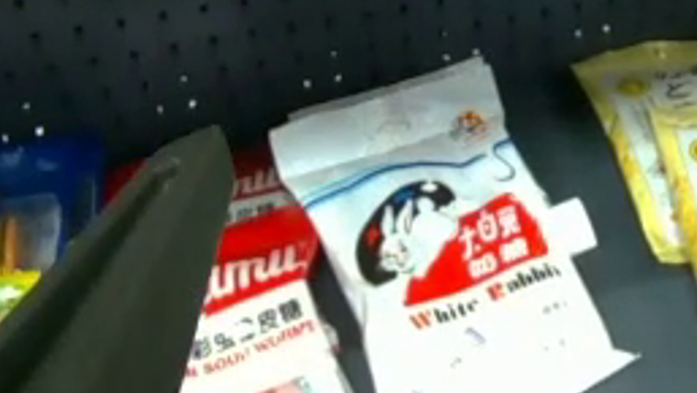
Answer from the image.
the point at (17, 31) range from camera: 561mm
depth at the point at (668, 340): 475mm
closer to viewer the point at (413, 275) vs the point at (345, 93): the point at (413, 275)
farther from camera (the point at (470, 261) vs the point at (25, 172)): the point at (25, 172)
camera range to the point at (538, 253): 483mm
